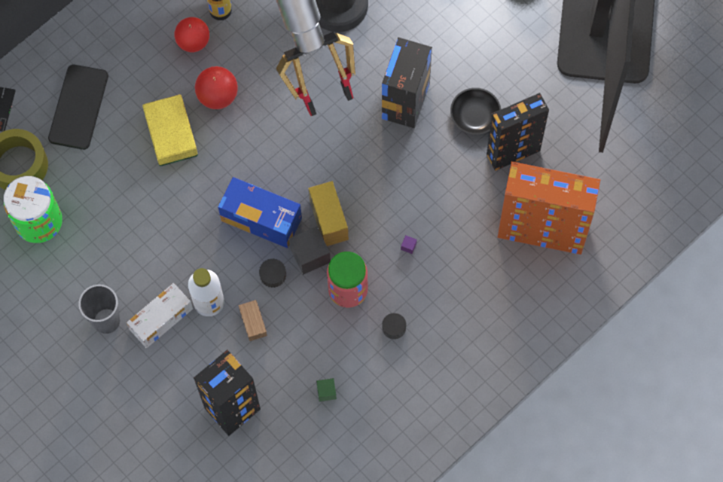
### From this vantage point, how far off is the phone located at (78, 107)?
3.43 m.

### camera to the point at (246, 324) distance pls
3.27 m.

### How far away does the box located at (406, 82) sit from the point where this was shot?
3.28 m.

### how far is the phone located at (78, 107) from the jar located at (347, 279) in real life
0.63 m.

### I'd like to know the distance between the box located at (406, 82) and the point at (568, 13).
0.40 m.

